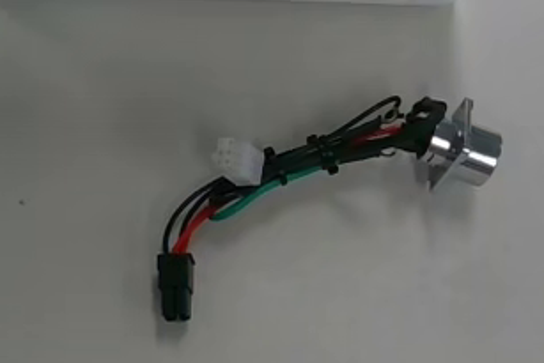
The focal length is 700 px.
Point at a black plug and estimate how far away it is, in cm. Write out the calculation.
Pixel: (174, 275)
Edge pixels: (176, 254), (176, 321)
Size in the image = 321 − 254 = 67 px
True size ≈ 2.7 cm
Distance = focal length × true size / size in the image = 700 × 2.7 / 67 = 28.2 cm
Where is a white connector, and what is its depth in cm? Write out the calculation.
Pixel: (240, 162)
Edge pixels: (212, 157), (263, 167)
Size in the image = √((263 − 212)² + (167 − 157)²) = 52 px
True size ≈ 2.2 cm
Distance = focal length × true size / size in the image = 700 × 2.2 / 52 = 29.6 cm
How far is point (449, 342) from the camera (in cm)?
29.5
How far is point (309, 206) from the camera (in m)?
0.31
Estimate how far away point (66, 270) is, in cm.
29.0
